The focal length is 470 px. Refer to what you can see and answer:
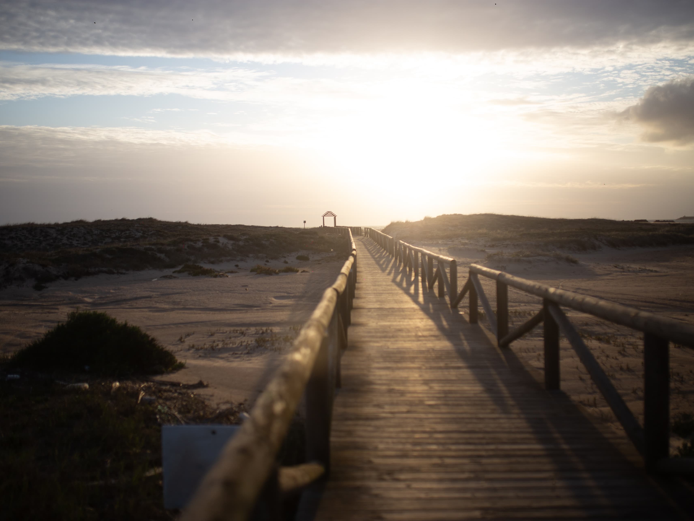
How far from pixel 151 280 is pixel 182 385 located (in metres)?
16.5

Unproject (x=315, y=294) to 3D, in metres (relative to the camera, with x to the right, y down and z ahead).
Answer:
(-1.12, 1.23, 16.78)

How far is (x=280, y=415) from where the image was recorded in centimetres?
169

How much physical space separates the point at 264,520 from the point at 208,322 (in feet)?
36.5

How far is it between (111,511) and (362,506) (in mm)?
2114

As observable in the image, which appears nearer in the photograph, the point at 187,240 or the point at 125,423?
the point at 125,423

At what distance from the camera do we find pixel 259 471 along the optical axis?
1.33m

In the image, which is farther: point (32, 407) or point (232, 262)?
point (232, 262)

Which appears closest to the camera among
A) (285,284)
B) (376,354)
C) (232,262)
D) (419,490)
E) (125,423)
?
(419,490)

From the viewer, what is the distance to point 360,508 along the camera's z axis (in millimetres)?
2561

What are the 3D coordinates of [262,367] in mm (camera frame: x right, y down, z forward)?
(-1394, 1758, 7686)

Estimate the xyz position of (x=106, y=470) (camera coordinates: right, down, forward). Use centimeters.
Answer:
(-208, 181, 406)

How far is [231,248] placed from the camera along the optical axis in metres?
32.3

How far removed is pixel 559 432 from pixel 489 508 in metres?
1.28

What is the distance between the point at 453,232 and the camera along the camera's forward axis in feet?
137

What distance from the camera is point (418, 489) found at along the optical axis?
9.03 feet

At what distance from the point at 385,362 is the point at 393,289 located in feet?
22.6

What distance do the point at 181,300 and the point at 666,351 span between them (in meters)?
15.4

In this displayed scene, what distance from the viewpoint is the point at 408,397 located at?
4.30 meters

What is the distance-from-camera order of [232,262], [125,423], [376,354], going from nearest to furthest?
[125,423]
[376,354]
[232,262]

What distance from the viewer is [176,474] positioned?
2659 millimetres

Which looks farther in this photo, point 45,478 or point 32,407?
point 32,407

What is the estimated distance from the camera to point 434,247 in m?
31.9
